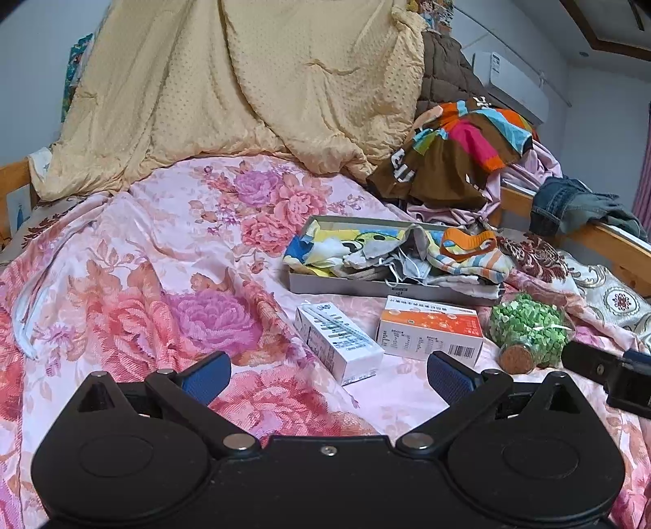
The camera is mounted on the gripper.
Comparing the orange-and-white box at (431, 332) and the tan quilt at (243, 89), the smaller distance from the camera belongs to the orange-and-white box.
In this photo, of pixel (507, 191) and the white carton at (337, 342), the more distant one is pixel (507, 191).
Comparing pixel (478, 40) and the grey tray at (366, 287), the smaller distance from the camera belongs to the grey tray at (366, 287).
